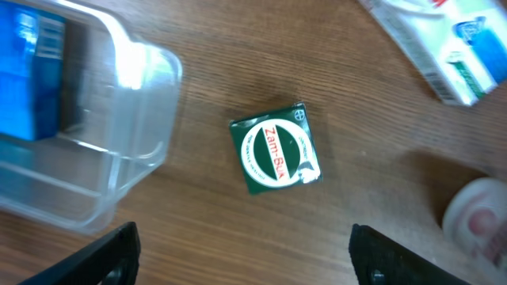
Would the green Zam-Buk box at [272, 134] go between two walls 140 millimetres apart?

Yes.

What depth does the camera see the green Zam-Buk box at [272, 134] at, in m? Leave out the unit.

0.20

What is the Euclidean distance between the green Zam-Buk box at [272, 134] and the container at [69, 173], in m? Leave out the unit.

0.22

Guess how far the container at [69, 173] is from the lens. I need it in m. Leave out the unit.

0.26

